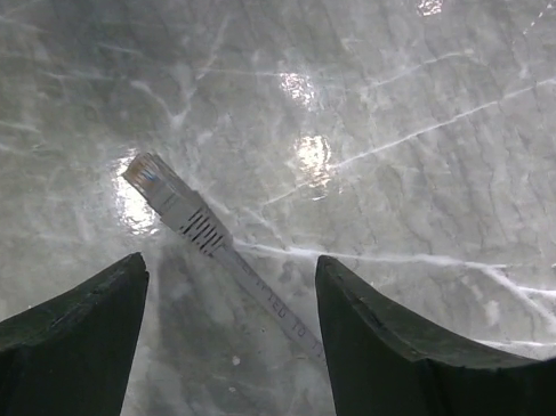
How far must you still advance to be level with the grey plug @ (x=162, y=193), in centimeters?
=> About 3.2 centimeters along the axis.
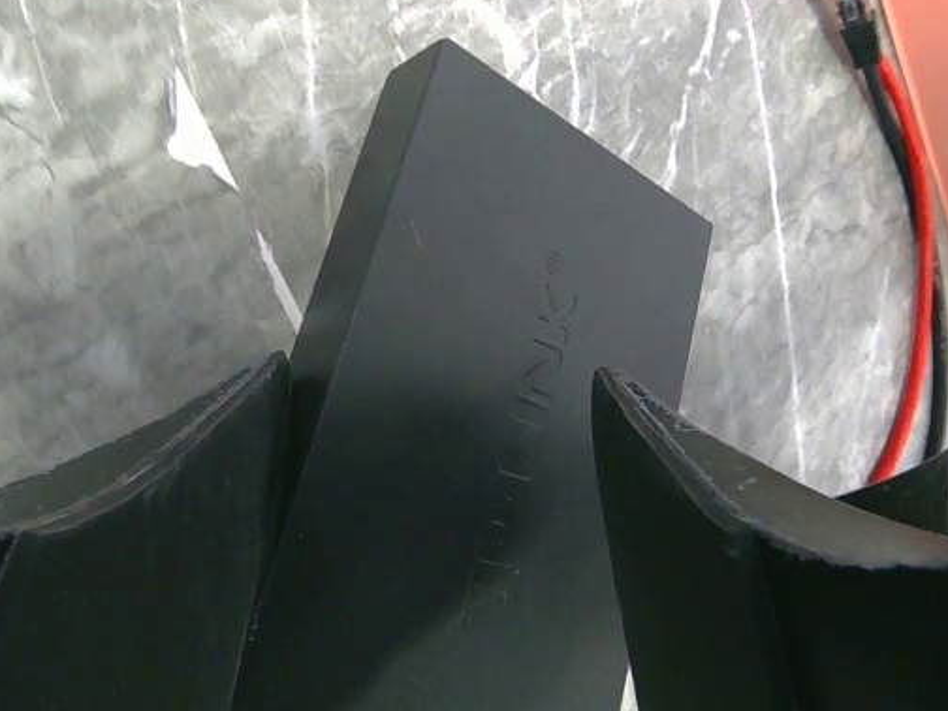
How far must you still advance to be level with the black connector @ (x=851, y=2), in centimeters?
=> About 21.3 centimeters along the axis.
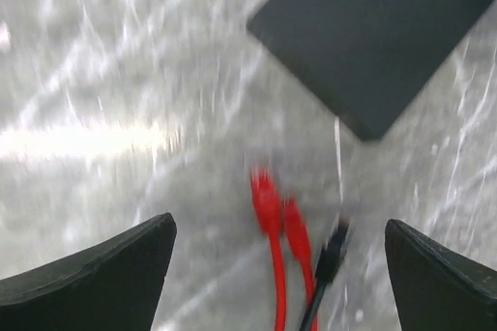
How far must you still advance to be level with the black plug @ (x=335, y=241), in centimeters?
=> About 3.4 centimeters along the axis.
